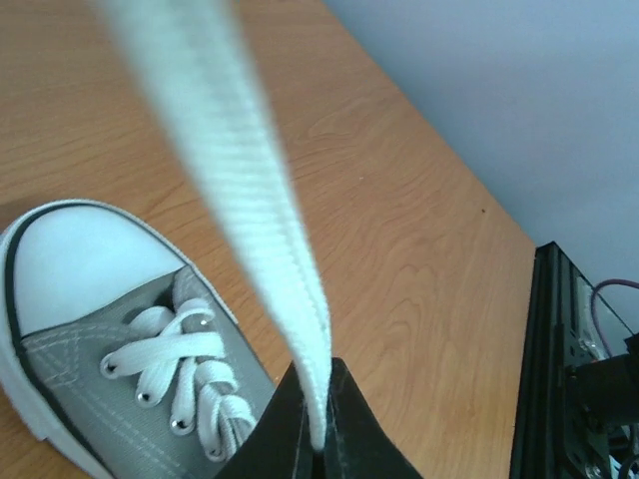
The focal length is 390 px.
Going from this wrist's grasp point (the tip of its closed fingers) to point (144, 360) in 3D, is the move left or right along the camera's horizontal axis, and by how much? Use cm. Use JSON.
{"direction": "left", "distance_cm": 6.2}

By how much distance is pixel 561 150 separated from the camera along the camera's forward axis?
594 mm

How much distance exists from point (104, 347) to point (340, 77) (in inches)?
17.74

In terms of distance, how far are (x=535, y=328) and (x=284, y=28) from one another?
0.48 metres

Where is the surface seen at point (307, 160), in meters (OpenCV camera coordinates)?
(-0.008, -0.075, 0.359)

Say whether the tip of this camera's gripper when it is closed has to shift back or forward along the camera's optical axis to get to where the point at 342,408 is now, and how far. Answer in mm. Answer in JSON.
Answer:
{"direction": "back", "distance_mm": 29}

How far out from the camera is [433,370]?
0.31 meters

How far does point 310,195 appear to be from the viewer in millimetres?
335

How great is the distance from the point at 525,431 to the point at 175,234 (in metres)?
0.35

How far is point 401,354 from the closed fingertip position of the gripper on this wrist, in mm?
221

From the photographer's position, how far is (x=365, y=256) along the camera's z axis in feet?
1.10

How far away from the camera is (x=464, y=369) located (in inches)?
13.28

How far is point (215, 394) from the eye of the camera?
0.14m

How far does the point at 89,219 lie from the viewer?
0.546 ft

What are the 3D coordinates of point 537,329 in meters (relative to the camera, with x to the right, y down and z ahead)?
(0.268, 0.107, 0.467)

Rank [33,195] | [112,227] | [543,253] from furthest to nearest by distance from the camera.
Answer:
[543,253] > [33,195] > [112,227]

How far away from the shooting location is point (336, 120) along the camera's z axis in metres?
0.43

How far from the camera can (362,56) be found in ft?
1.93

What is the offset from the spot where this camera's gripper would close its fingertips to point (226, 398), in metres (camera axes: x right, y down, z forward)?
(-0.033, 0.023, 0.046)

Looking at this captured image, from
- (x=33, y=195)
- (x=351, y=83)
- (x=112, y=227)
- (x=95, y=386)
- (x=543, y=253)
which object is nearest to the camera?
(x=95, y=386)

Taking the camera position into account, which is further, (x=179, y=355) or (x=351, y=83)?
(x=351, y=83)

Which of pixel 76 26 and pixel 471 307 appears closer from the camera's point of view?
pixel 76 26

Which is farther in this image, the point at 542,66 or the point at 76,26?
the point at 542,66

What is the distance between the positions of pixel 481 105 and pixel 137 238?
23.78 inches

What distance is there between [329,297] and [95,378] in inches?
6.85

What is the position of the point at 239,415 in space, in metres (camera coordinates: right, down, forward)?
(-0.028, 0.063, 0.140)

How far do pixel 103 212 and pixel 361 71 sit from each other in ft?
1.54
